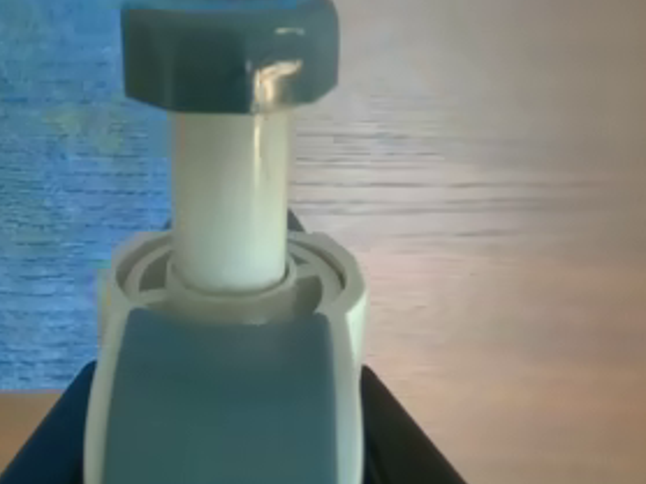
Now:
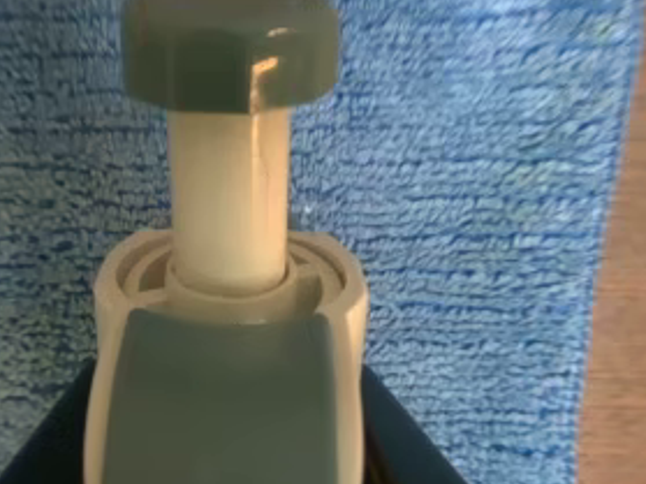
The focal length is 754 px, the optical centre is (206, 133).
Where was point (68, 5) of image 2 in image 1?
out of view
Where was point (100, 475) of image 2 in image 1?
on the gripper
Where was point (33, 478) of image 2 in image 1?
on the gripper
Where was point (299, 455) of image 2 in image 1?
on the gripper
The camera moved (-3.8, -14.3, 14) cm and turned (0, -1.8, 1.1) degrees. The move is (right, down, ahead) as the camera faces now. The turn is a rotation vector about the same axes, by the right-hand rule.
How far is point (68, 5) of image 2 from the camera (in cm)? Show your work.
Match in image 1: out of view, so can't triangulate
Depth ~ 14.5 cm
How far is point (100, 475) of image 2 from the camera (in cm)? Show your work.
Match in image 1: it moves with the camera, so can't triangulate
Depth ~ 6.7 cm
